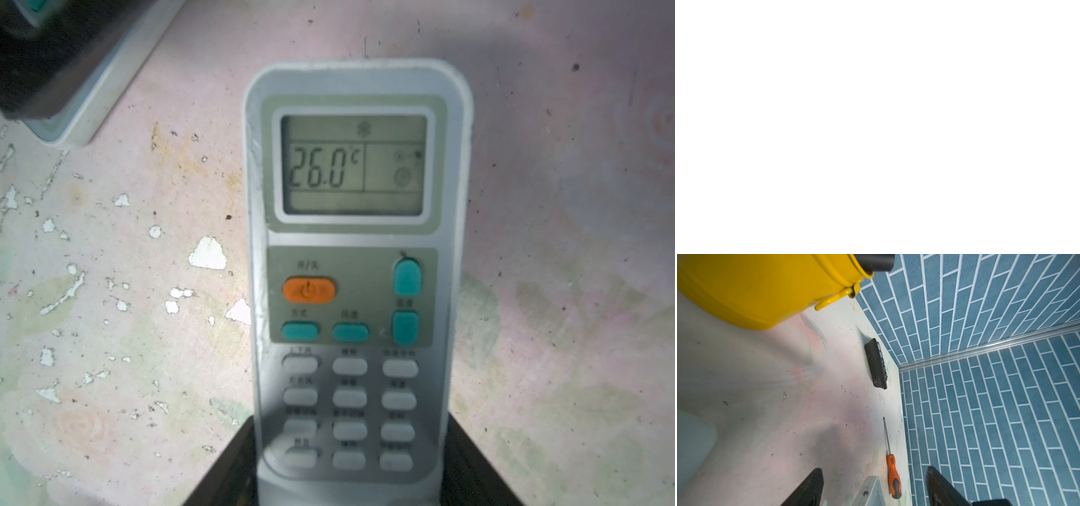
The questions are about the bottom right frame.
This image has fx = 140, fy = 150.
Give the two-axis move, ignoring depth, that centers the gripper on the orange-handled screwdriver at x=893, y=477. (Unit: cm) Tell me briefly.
Shift 5.9 cm right and 27.5 cm down.
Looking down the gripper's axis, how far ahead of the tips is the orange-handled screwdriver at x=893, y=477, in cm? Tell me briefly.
I'd say 18.3 cm.
